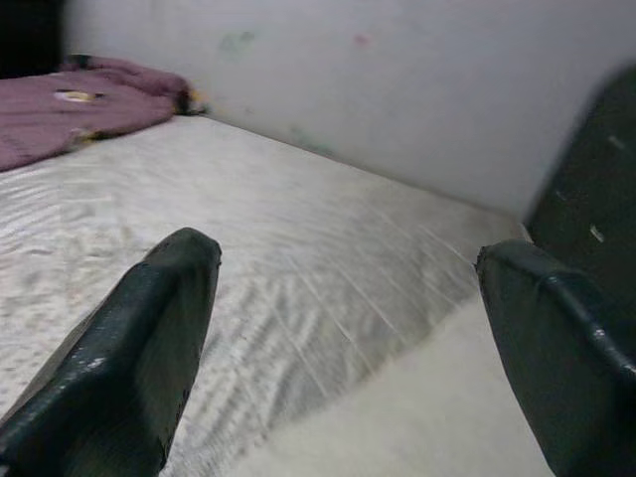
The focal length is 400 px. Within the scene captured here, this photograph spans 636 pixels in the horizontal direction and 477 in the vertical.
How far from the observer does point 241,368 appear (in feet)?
1.791

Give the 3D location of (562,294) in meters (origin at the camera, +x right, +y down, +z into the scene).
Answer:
(0.042, 0.010, 0.070)

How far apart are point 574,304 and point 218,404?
0.492m

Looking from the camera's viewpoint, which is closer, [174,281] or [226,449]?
[174,281]

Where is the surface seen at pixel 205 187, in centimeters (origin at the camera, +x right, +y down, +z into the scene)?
(-27.3, -11.2, 98.9)

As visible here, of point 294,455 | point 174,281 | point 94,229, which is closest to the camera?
point 174,281

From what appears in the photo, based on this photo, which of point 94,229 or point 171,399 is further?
point 94,229

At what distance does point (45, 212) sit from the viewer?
74.8 centimetres

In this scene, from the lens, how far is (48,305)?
22.02 inches

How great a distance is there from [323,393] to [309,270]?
0.924ft

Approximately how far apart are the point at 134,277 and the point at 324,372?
21.28 inches

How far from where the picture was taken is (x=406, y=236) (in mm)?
1022

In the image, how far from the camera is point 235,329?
60.3cm

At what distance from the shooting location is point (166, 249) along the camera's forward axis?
0.081 metres

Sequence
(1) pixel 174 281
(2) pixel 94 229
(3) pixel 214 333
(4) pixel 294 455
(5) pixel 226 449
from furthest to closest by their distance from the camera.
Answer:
(2) pixel 94 229, (3) pixel 214 333, (5) pixel 226 449, (4) pixel 294 455, (1) pixel 174 281

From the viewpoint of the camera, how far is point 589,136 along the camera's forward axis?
3.426ft

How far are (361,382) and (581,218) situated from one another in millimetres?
706

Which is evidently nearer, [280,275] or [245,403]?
[245,403]

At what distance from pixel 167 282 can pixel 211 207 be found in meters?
0.865

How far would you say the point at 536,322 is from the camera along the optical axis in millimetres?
77

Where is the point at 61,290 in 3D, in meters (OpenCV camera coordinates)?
(-0.372, 0.083, 0.589)

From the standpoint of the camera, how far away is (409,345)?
26.54 inches

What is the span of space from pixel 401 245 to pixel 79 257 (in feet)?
2.179
